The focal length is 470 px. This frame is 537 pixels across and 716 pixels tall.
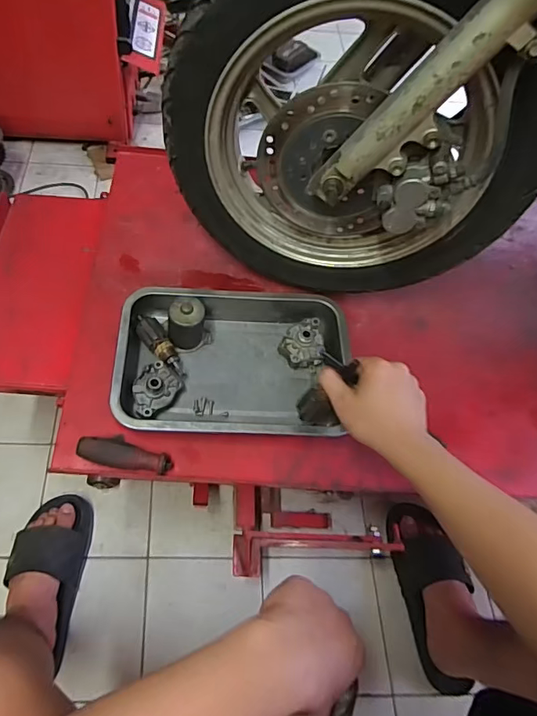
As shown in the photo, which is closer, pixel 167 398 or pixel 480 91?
pixel 480 91

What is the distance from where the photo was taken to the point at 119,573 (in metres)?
0.812

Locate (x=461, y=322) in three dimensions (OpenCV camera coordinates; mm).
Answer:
(291, -58, 777)

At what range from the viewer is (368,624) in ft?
2.802

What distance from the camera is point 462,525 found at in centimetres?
43.5

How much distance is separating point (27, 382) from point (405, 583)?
71.3 cm

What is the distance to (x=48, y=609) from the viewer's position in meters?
0.710

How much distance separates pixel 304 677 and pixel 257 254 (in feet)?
1.688

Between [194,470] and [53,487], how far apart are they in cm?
41.1

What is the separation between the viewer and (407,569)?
0.881 meters

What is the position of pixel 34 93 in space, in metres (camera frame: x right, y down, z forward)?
(-0.662, -0.750, 1.222)

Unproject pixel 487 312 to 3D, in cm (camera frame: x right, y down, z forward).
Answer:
(33.3, -7.5, 78.9)

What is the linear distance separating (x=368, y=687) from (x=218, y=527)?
0.336m

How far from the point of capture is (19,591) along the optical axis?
0.698 metres

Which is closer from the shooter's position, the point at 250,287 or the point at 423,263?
the point at 423,263

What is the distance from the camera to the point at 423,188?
1.632 ft

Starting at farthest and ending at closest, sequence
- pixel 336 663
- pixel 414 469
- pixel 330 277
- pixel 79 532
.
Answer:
1. pixel 79 532
2. pixel 330 277
3. pixel 414 469
4. pixel 336 663

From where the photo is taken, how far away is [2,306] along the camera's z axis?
0.653 metres

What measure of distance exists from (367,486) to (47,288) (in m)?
0.530

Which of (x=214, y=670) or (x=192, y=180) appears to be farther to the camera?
(x=192, y=180)

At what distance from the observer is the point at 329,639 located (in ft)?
1.220

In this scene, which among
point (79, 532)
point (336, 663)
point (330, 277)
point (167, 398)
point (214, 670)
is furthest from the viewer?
point (79, 532)

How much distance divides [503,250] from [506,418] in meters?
0.327
